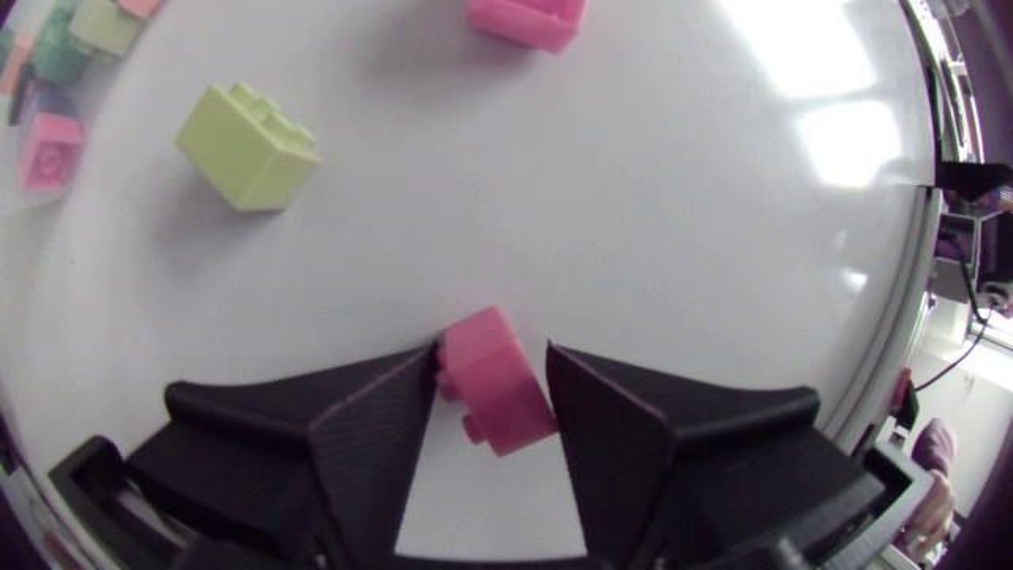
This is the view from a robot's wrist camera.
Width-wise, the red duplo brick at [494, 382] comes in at 2 centimetres.
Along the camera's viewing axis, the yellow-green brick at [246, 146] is 7 centimetres out.
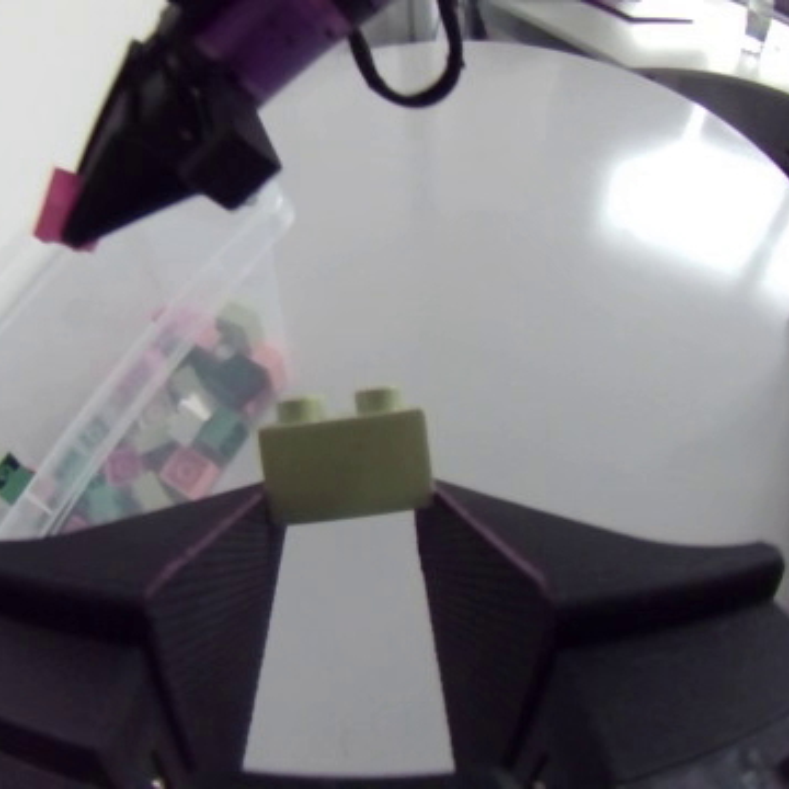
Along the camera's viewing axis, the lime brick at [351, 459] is 10 centimetres out.
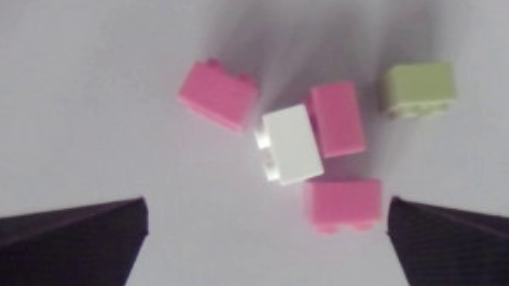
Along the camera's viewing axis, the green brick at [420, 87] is 18 centimetres out.
